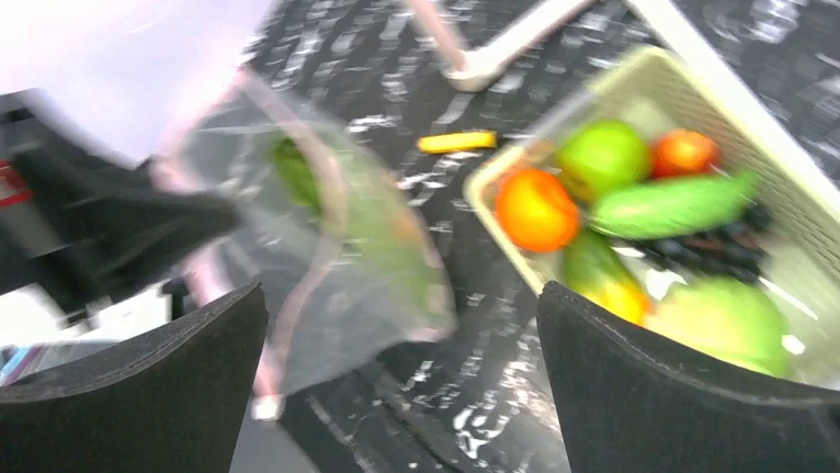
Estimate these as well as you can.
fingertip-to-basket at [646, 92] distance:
416 mm.
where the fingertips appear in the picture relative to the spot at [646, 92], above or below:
Below.
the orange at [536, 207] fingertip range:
305 mm.
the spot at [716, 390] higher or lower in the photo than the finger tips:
Lower.
